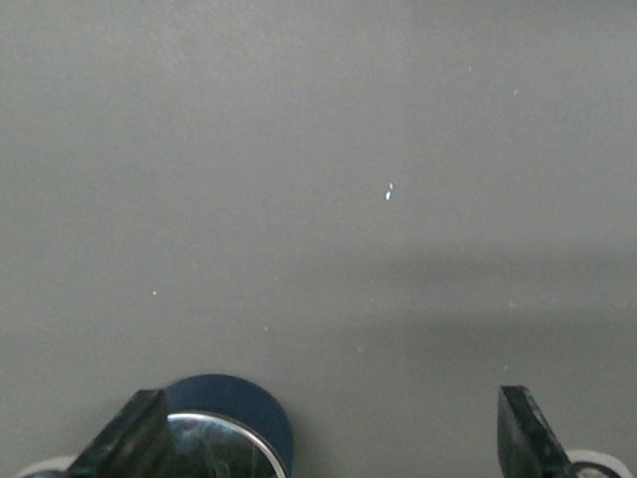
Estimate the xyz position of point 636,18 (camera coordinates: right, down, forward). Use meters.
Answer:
(0.287, -0.199, 0.474)

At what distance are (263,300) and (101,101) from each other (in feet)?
0.76

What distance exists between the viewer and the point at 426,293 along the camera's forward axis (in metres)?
0.54

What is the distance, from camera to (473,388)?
1.826ft

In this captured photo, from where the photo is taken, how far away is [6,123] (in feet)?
1.72

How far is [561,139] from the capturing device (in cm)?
50.1

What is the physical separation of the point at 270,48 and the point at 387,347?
0.984ft

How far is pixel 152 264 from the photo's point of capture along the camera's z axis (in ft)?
1.79

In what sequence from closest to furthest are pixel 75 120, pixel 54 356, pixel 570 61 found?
pixel 570 61 → pixel 75 120 → pixel 54 356

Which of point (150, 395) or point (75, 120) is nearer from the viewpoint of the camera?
point (150, 395)

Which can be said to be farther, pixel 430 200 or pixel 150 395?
pixel 430 200

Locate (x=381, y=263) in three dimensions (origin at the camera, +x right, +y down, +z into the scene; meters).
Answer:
(0.060, 0.022, 0.535)

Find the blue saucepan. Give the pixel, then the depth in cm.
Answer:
(228, 465), 49.5 cm

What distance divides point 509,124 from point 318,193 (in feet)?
0.61

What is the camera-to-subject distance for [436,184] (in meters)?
0.52

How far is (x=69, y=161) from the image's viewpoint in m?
0.53

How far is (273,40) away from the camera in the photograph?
49.6 cm

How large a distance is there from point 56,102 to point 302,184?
9.05 inches
